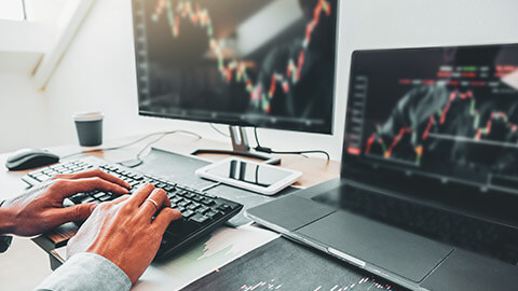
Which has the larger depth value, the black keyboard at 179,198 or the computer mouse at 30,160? The computer mouse
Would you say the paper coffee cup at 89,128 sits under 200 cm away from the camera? Yes
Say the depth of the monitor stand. 102.8 cm
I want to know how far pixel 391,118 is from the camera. 71.0 cm
